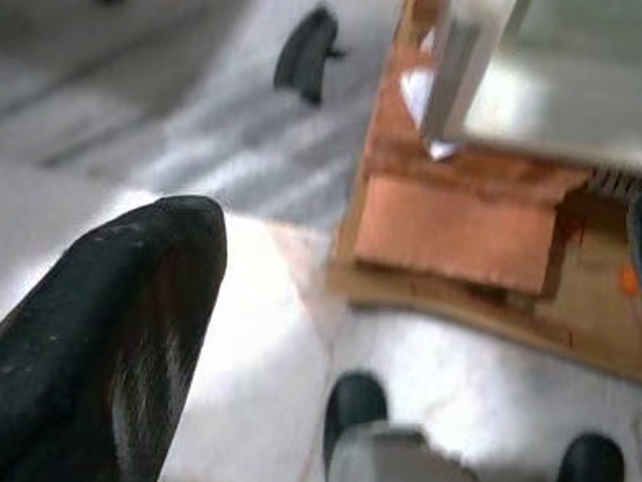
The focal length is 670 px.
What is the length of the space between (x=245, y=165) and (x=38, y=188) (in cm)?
24.7

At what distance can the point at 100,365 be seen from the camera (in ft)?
0.214

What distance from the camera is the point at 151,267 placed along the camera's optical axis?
75 mm

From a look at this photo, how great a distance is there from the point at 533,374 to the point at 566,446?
82 mm

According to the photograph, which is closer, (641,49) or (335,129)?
(641,49)

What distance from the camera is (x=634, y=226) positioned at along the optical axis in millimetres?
95

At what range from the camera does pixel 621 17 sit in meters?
0.466

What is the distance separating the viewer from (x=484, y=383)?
0.721 metres

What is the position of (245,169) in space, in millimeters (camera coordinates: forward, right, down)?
(788, -87, -85)

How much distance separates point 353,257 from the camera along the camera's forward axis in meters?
0.717

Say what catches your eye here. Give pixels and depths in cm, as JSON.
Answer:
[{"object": "floor", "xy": [113, 121], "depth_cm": 82.6}]

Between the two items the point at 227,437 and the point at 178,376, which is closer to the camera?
the point at 178,376

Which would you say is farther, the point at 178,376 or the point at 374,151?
the point at 374,151

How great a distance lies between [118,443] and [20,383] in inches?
0.54

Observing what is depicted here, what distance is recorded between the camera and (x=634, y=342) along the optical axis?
70.4cm

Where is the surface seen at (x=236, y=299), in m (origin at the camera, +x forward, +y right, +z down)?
(0.755, -0.092, 0.064)

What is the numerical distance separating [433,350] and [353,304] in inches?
4.01

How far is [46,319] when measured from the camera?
0.067 m
